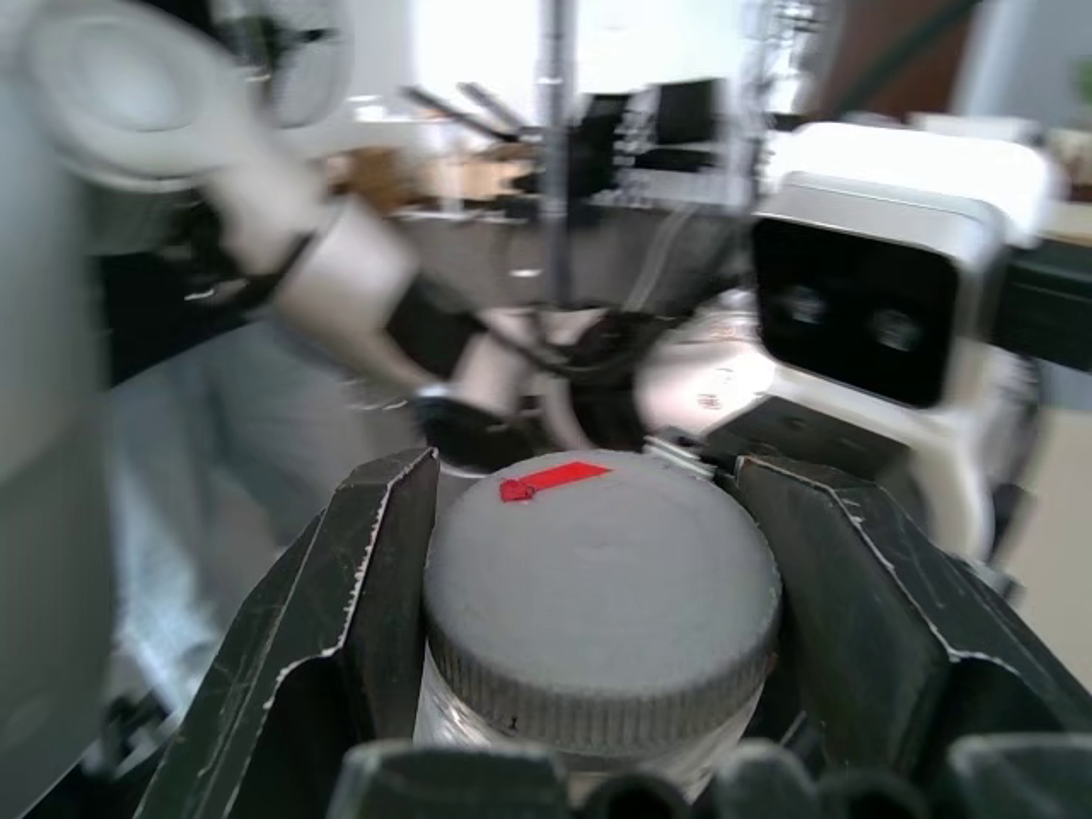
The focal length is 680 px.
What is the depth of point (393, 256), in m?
0.286
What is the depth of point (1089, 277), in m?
0.103
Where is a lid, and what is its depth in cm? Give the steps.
Location: (604, 589)
Endpoints: (425, 604), (778, 604)
Apparent size = 778 − 425 = 353 px
Physical size ≈ 4.2 cm
Depth = focal length × physical size ÷ apparent size = 680 × 4.2 ÷ 353 = 8.1 cm
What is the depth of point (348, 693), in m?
0.061
